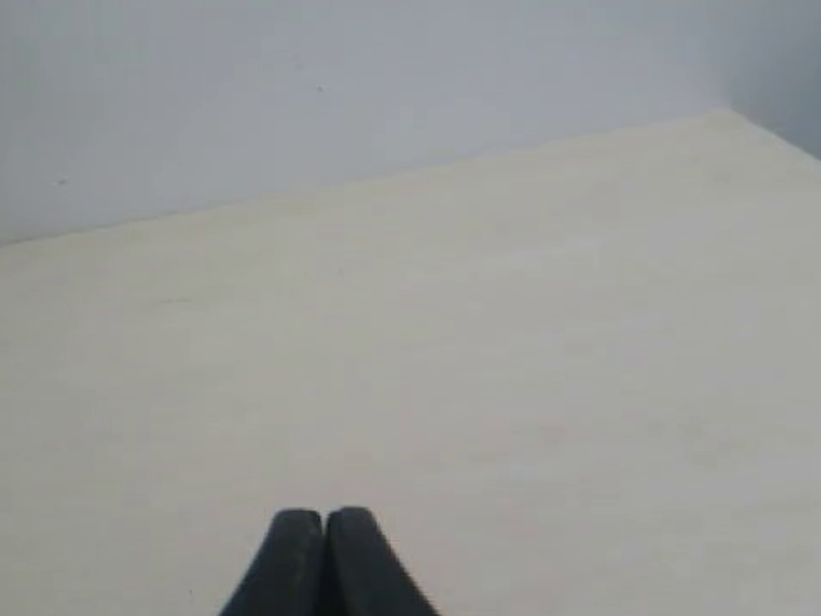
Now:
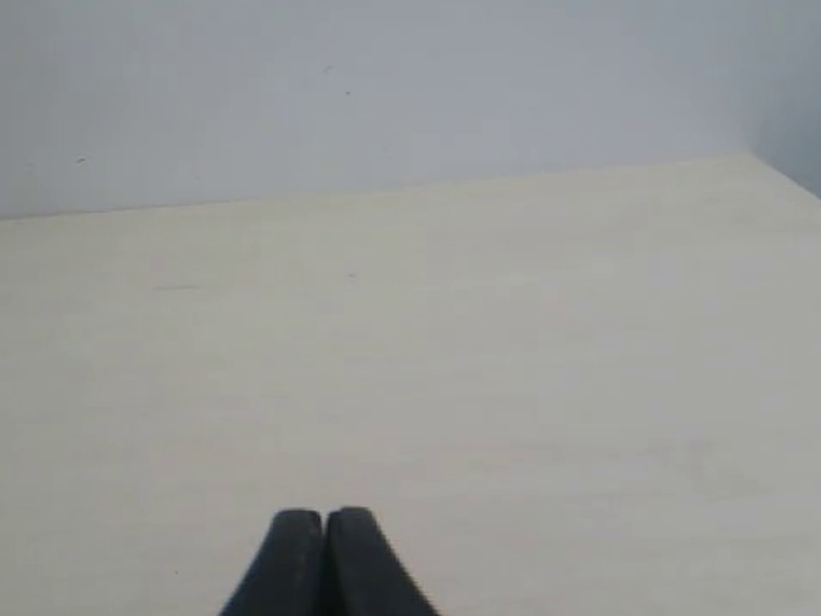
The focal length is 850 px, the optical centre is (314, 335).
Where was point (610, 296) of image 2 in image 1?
[596, 271]
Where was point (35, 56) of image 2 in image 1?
[8, 79]
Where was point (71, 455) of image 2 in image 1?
[77, 478]
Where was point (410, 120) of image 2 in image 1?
[386, 108]
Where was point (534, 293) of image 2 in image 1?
[521, 273]
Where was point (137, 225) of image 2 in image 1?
[125, 237]
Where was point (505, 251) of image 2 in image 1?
[490, 233]
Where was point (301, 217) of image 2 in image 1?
[286, 214]
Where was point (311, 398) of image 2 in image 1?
[307, 401]
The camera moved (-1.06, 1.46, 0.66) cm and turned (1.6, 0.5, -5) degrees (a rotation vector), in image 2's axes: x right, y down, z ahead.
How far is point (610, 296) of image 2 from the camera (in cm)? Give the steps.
In image 1: (596, 271)
Lens distortion: small
Corrected for the turn = (596, 271) rotated by (-1.6, -0.5, 5) degrees = (591, 319)
Shift in y = 319 − 296 = 23 px
Pixels from centre = 319 − 335 = -16 px
Depth = (focal length × move down − pixels from centre × move ahead) ÷ shift = (850 × 1.46 − (-16) × 0.66) ÷ 23 = (1241 − (-10.56)) ÷ 23 = 1251.56 ÷ 23 = 54.4 cm
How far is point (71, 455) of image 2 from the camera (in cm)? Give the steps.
In image 1: (77, 478)
Lens distortion: small
Corrected for the turn = (77, 478) rotated by (-1.6, -0.5, 5) degrees = (55, 481)
Shift in y = 481 − 455 = 26 px
Pixels from centre = 481 − 335 = 146 px
Depth = (focal length × move down − pixels from centre × move ahead) ÷ shift = (850 × 1.46 − 146 × 0.66) ÷ 26 = (1241 − 96.36) ÷ 26 = 1144.64 ÷ 26 = 44.0 cm
